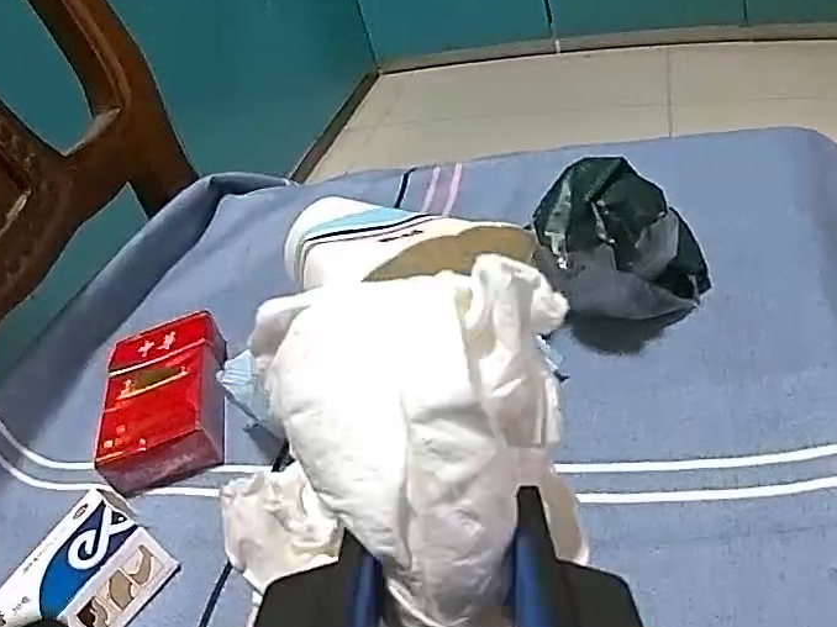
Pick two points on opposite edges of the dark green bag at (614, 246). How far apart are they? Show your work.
Physical size ≈ 7.7 cm
Edge pixels: (564, 169), (665, 324)
Apparent size = √((665 − 564)² + (324 − 169)²) = 185 px
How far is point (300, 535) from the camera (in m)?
0.13
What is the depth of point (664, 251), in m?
0.29
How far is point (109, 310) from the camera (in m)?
0.42
